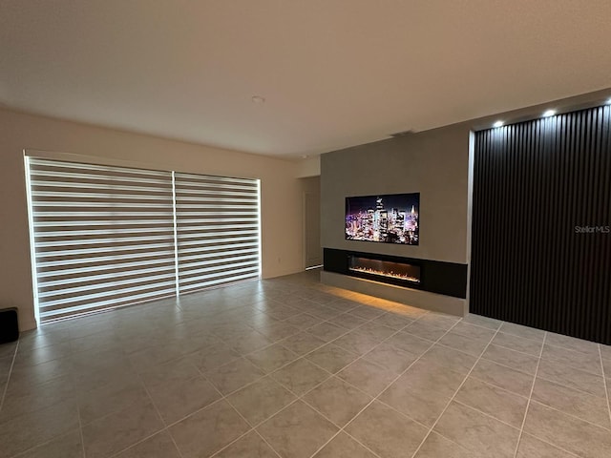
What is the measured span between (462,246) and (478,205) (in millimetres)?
637

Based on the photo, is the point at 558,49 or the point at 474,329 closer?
the point at 558,49

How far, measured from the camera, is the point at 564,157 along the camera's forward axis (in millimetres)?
3123

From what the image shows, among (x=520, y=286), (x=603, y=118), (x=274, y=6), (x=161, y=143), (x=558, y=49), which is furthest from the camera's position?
(x=161, y=143)

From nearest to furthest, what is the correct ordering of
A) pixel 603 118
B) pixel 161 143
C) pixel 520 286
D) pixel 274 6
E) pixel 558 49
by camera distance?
pixel 274 6, pixel 558 49, pixel 603 118, pixel 520 286, pixel 161 143

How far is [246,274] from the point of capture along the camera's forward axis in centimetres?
591

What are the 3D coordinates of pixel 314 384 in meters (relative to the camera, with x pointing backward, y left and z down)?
(-2.27, -0.08, 1.33)

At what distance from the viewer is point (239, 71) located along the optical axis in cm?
235

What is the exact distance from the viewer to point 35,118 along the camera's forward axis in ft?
11.2

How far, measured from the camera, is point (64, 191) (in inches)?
147

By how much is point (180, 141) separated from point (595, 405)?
5.91 metres

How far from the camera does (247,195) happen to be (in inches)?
228

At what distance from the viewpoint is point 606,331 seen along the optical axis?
293 cm

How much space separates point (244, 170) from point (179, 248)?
2054mm

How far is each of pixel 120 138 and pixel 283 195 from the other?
3300 mm

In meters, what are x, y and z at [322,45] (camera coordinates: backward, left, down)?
(-2.00, -0.13, -1.39)

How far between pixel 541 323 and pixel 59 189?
666 cm

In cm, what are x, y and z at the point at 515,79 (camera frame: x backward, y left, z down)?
(-248, -197, -140)

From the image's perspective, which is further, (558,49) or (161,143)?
(161,143)

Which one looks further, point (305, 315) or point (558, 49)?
point (305, 315)

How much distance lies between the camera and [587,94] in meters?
2.76

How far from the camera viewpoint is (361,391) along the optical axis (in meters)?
2.16

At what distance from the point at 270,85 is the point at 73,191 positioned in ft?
10.9
